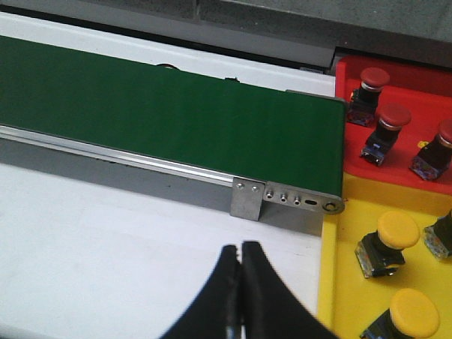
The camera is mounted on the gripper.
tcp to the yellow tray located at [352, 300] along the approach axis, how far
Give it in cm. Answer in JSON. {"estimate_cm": 20.2}
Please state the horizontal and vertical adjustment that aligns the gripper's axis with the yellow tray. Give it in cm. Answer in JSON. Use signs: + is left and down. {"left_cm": -10.9, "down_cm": 17.7}
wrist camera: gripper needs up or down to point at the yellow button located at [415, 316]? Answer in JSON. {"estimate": "down"}
